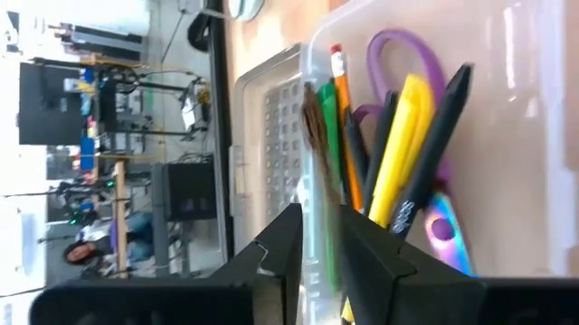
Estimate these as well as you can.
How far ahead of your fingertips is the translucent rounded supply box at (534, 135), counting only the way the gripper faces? 2.8 cm
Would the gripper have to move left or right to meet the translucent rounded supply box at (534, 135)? Right
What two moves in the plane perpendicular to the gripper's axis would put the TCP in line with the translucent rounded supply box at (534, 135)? 9.6 cm right, then 2.4 cm up
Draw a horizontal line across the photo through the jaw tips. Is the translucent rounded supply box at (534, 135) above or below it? Above
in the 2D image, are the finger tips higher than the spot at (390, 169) No
